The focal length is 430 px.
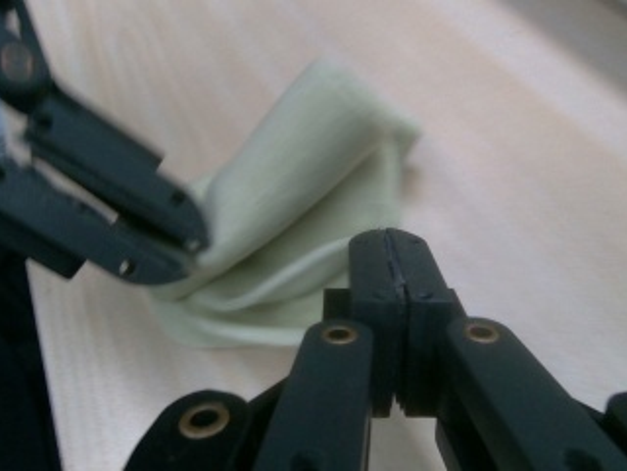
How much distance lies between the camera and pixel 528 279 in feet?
0.40

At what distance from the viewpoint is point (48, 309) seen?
0.15 metres

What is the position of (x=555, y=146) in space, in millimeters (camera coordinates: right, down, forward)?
(83, -31, 139)

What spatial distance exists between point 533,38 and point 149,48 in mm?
173

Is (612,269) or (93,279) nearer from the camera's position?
(612,269)

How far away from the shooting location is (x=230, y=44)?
0.20 meters

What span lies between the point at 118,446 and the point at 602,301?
0.468 ft

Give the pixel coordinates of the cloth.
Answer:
(300, 214)

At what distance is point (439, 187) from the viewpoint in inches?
5.58

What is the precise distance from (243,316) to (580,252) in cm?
10.2

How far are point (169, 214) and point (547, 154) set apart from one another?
4.78 inches

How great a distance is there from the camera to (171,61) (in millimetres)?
201

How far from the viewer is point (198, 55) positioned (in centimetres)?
19.9

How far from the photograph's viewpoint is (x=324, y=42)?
187 millimetres

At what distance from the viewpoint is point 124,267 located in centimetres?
9.4

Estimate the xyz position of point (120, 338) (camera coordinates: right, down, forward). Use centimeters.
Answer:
(-6.1, 3.3, 14.0)

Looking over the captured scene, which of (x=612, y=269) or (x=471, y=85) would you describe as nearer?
(x=612, y=269)

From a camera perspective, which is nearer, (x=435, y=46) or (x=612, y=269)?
(x=612, y=269)
